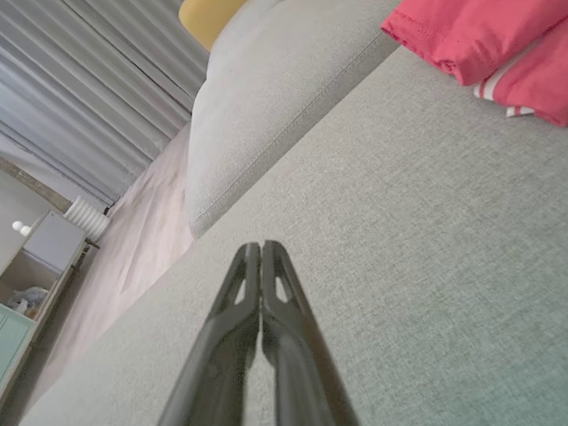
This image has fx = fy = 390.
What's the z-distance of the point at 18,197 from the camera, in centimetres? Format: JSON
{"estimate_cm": 311.9}
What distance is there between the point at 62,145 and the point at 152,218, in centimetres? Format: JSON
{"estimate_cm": 196.5}
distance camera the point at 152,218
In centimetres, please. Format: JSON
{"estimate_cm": 233.4}
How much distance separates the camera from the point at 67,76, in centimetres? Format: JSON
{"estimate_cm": 332.4}
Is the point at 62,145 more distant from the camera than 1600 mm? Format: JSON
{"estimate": true}
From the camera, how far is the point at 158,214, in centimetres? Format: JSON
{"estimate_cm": 228.9}
